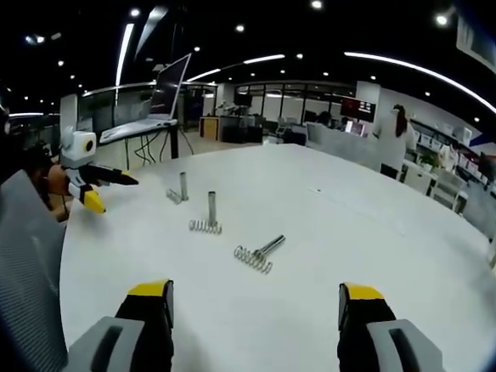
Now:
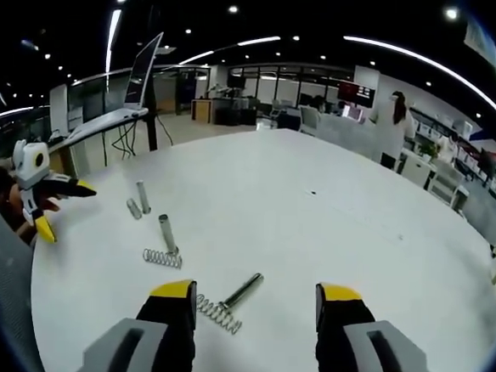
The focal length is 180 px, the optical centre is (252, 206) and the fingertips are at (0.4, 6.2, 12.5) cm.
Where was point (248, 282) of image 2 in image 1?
[275, 240]
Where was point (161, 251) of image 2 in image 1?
[205, 221]
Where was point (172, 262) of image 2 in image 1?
[214, 230]
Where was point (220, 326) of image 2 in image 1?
[255, 269]
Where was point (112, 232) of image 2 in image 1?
[155, 212]
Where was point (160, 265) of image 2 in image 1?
[204, 232]
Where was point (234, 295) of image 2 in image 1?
[267, 246]
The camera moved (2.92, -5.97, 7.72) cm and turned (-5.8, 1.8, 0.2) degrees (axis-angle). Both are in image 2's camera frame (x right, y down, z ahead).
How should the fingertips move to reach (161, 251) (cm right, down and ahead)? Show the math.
Match in image 1: (205, 221)
Lens distortion: too large to triangulate
Estimated depth ≈ 21.0 cm
Right of the camera ≈ -12.0 cm
Down from the camera ≈ 6.0 cm
Offset = (right, down, depth) - fingertips = (-12.0, 6.0, 21.0) - (0.4, 6.2, 12.5) = (-12.4, -0.2, 8.5) cm
Between the fingers? no
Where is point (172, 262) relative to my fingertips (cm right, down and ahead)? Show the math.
Match in image 1: (214, 230)
Lens distortion: too large to triangulate
Estimated depth ≈ 20.0 cm
Right of the camera ≈ -10.0 cm
Down from the camera ≈ 7.0 cm
Offset = (right, down, depth) - fingertips = (-10.0, 7.0, 20.0) - (0.4, 6.2, 12.5) = (-10.4, 0.8, 7.5) cm
Between the fingers? no
